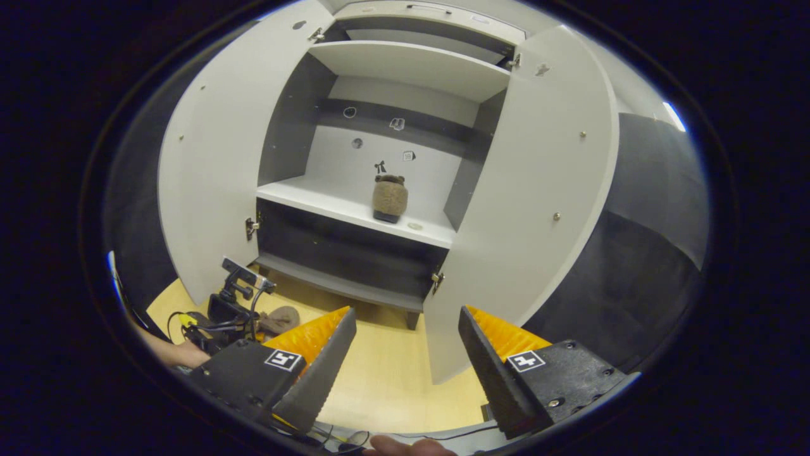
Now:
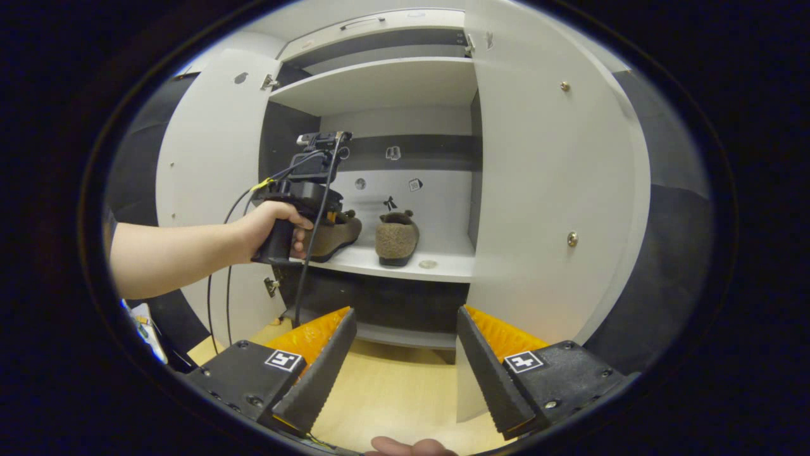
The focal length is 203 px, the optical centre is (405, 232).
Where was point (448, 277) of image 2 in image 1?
[433, 241]
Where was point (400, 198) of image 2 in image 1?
[391, 164]
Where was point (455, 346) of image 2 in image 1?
[421, 310]
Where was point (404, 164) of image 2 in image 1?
[404, 136]
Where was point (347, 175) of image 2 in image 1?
[347, 132]
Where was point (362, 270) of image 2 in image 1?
[356, 221]
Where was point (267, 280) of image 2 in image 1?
[248, 220]
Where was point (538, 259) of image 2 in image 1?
[529, 222]
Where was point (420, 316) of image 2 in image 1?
[390, 276]
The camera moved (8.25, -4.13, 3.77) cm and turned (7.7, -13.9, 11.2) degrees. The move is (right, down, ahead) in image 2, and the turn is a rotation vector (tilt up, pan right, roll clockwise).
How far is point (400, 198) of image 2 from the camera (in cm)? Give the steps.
Match in image 1: (391, 164)
Lens distortion: too large to triangulate
Depth by eye ~ 59.3 cm
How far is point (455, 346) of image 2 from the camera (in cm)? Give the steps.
Match in image 1: (421, 310)
Lens distortion: too large to triangulate
Depth by eye ~ 36.1 cm
